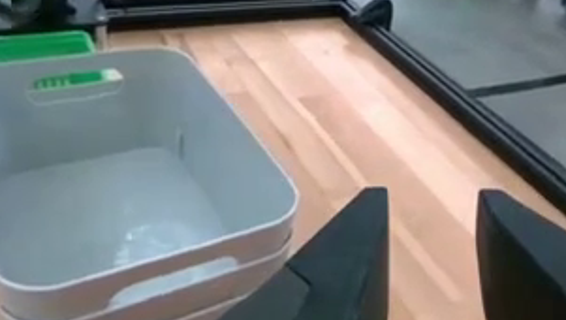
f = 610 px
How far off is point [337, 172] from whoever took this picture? 22.1 in
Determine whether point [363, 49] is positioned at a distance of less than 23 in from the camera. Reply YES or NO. NO
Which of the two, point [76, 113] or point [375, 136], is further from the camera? point [375, 136]
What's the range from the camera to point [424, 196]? 21.4 in
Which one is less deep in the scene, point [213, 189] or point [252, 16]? point [213, 189]
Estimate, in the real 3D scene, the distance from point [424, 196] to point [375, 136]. 3.9 in
